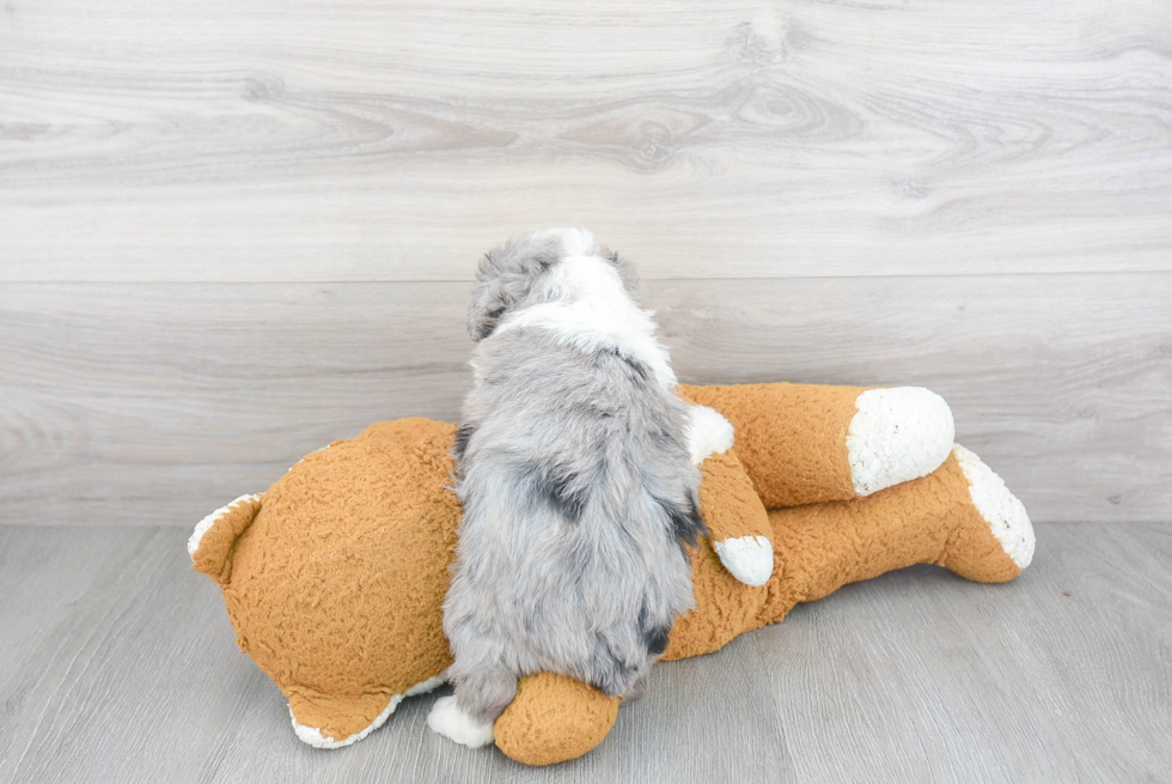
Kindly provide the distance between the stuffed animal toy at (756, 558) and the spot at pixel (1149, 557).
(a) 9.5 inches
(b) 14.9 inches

b

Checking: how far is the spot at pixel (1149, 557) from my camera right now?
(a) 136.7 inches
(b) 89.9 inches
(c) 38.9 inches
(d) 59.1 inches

c

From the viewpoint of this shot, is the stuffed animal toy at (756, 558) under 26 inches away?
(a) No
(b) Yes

a

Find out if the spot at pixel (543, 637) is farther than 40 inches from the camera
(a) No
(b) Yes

a

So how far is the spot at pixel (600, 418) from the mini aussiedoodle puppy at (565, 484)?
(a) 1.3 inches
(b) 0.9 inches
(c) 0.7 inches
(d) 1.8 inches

d

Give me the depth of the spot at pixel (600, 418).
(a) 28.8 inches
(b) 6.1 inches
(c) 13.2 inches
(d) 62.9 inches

a

